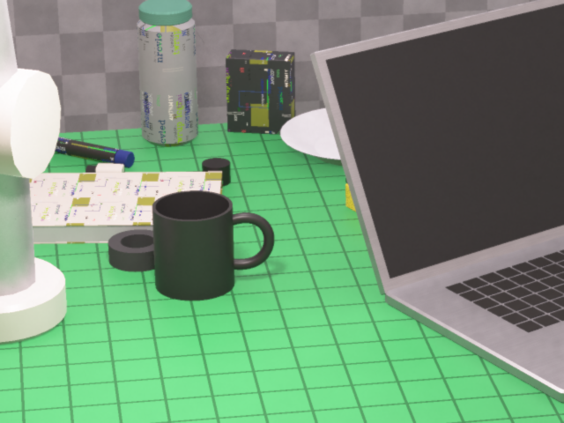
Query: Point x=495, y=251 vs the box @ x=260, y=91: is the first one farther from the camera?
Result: No.
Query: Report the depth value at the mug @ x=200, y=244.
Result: From where the picture was taken, the mug @ x=200, y=244 is about 1.83 m away.
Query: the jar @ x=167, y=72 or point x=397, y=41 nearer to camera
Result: From the camera's viewpoint, the closer of the jar @ x=167, y=72 and point x=397, y=41 is point x=397, y=41.
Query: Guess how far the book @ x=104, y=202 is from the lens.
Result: In camera coordinates, the book @ x=104, y=202 has a depth of 2.01 m.
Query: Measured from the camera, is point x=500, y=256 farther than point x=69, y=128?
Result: No.
